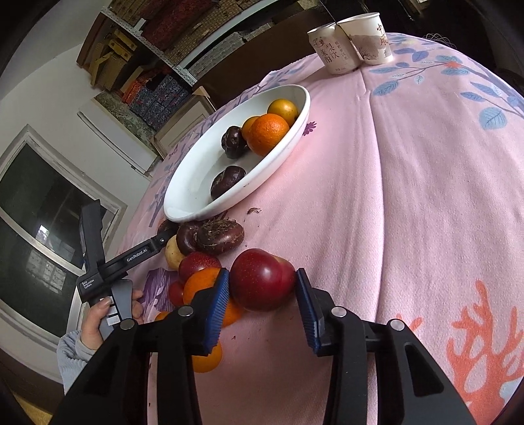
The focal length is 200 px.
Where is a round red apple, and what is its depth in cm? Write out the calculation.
Location: (261, 278)
Edge pixels: (231, 269), (290, 294)
Apparent size = √((290 - 231)² + (294 - 269)²) = 64 px
Real size ≈ 3.8 cm
Depth = focal length · real size / apparent size = 200 · 3.8 / 64 = 11.9 cm
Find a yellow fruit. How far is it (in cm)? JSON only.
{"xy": [284, 108], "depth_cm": 20.3}
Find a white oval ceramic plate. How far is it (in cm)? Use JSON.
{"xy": [188, 201], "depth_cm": 28.1}
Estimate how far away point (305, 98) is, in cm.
19.2
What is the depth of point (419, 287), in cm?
7.7
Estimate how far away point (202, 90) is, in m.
0.99
